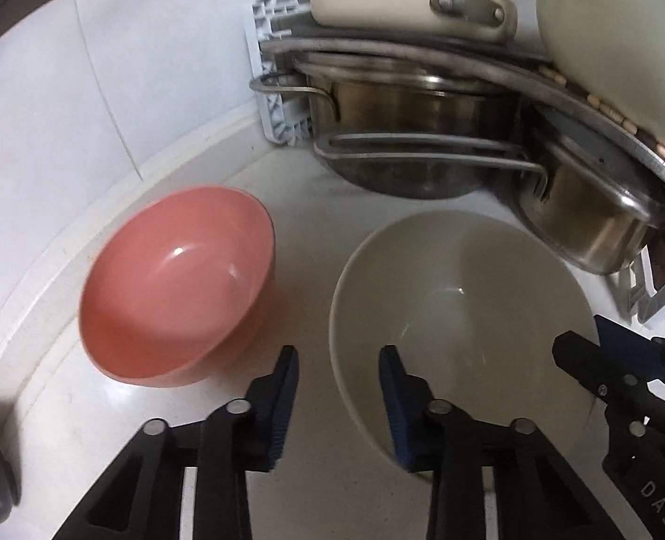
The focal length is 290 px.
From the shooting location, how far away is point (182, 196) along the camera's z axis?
169mm

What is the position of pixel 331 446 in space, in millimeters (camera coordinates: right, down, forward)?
(-1, 87, 124)

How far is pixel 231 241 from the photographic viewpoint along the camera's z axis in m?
0.174

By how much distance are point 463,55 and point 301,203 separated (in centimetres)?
16.7

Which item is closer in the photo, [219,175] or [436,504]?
[436,504]

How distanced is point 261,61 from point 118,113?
0.129m

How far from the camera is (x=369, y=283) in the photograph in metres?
0.129

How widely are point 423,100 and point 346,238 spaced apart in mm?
112

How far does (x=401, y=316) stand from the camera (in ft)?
0.498

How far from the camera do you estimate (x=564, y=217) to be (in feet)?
0.526

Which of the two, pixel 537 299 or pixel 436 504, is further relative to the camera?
pixel 537 299

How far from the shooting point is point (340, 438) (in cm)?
12.6

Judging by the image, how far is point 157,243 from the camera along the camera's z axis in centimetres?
17.1

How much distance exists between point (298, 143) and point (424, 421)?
0.970 feet

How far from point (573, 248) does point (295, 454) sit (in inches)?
9.42

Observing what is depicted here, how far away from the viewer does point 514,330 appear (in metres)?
0.135

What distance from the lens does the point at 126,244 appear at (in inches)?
6.20

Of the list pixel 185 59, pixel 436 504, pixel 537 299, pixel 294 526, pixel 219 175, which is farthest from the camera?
pixel 219 175

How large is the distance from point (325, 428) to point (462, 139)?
0.191 meters

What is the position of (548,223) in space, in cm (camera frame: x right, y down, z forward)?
(16.8, -3.8, 17.7)

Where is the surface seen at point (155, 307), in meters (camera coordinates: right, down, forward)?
(-0.118, 0.024, 0.165)

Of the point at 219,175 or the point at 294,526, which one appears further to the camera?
the point at 219,175

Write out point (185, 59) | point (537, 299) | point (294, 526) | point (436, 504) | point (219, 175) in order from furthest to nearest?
1. point (219, 175)
2. point (185, 59)
3. point (537, 299)
4. point (294, 526)
5. point (436, 504)
